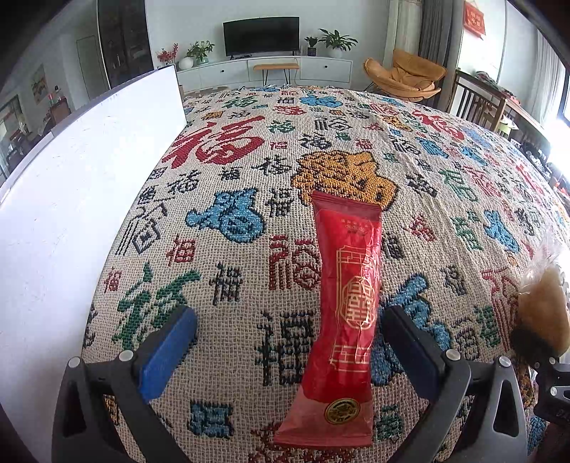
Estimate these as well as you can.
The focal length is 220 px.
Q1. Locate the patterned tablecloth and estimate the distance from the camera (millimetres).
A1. (249, 177), 179 mm

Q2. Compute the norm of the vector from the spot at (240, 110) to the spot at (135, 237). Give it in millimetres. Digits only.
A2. 256

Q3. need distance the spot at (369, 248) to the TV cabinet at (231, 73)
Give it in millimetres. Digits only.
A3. 2737

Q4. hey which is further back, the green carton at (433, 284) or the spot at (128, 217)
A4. No green carton in view

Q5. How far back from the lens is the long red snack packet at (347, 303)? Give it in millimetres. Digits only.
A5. 85

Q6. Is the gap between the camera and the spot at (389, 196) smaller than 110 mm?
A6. No

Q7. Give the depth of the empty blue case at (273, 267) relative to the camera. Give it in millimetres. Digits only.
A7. Empty blue case not visible

